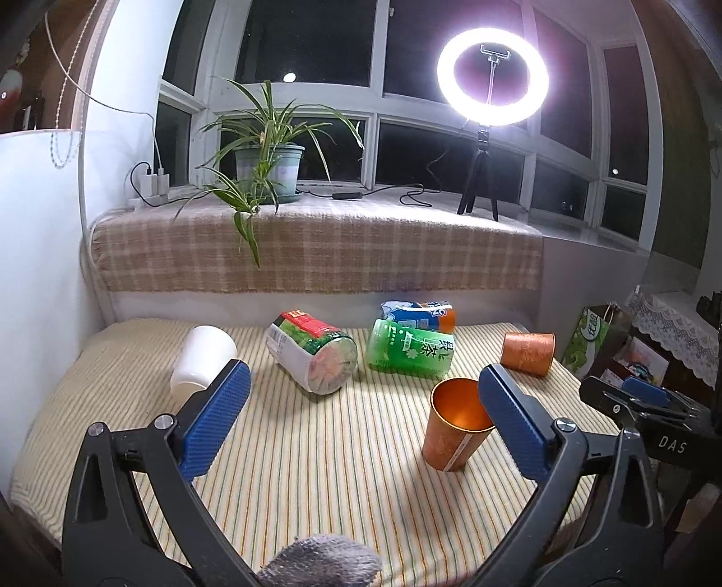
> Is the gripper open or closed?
It is open.
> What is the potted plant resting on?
The potted plant is on the ledge covered with a checked cloth, next to the window.
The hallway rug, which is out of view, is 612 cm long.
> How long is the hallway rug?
612 cm
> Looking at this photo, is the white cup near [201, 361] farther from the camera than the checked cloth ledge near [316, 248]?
no
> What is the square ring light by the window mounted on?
The light is round, and it's on a black tripod.
